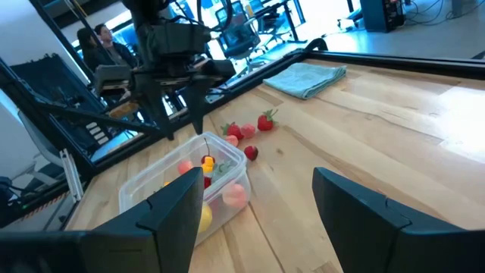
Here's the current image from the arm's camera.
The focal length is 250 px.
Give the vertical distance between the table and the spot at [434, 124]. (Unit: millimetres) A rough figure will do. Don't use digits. zero millimetres
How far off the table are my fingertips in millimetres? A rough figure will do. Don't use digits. one hundred fifty-five millimetres
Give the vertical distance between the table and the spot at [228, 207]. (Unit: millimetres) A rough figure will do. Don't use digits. twenty millimetres
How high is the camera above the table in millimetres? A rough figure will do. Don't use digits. two hundred twenty-two millimetres
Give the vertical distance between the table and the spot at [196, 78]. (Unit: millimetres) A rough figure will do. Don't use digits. one hundred sixty-four millimetres
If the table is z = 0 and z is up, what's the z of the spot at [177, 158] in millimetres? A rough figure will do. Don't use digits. sixty-five millimetres
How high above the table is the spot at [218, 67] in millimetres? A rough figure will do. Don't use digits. one hundred sixty-two millimetres
